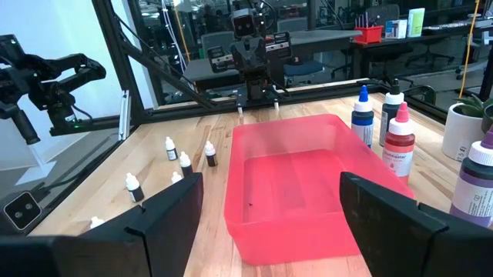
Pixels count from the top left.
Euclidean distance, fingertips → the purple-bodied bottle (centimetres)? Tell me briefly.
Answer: About 27.1 cm from the purple-bodied bottle.
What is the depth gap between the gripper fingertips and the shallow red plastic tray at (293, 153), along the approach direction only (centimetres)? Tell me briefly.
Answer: About 33.6 cm along the axis.
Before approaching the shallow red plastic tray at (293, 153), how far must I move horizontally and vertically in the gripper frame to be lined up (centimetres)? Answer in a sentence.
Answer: Shift 7.1 cm to the right and 13.4 cm down.
